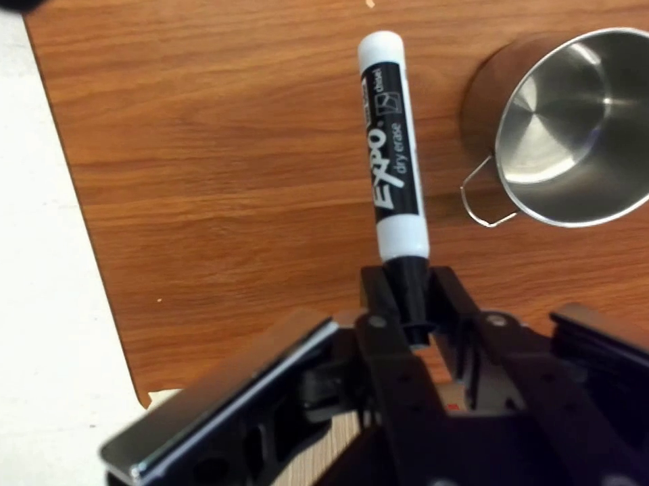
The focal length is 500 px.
**Question:** 20 cm — is the pot at x=645, y=136 closer than that to the camera?
**Answer:** No

**Question:** What's the depth of the black marker at x=393, y=138 in this frame? I need it in cm. Number only.
**Answer:** 16.3

**Question:** Based on this photo, what's the distance between the pot at x=645, y=136 and the spot at x=248, y=285? I need it in cm. Number only.
**Answer:** 24.5

